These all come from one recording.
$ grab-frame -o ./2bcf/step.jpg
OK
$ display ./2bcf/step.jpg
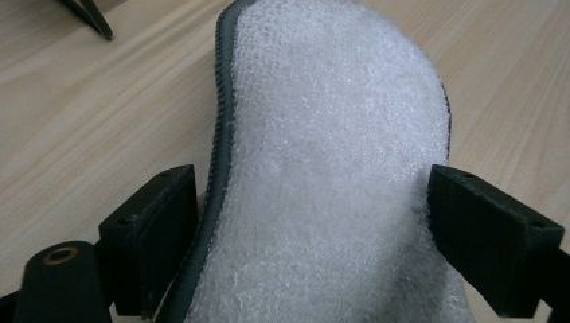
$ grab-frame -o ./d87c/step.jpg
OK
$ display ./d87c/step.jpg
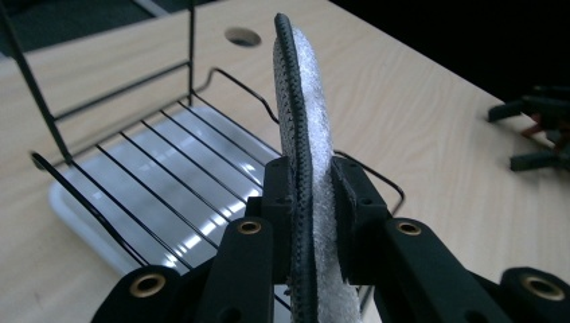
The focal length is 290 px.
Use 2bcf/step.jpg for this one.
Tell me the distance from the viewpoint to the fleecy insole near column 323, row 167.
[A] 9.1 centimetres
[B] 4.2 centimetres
A
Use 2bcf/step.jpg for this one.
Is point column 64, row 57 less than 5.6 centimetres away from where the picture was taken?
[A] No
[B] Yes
A
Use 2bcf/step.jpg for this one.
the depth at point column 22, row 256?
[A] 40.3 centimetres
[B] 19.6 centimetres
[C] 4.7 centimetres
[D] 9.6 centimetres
D
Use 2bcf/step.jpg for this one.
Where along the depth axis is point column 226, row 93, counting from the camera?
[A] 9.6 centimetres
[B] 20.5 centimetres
A
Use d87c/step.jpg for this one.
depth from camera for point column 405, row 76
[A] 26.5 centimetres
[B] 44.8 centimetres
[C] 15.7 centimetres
B
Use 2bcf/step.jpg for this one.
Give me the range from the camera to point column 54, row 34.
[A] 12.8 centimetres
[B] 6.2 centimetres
A
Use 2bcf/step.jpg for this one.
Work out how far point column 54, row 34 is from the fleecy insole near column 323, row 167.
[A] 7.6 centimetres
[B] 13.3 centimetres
B
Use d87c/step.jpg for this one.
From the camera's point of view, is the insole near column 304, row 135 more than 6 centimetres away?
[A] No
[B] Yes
B
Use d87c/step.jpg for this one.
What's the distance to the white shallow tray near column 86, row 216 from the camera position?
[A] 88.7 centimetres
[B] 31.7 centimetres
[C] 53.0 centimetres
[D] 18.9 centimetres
D
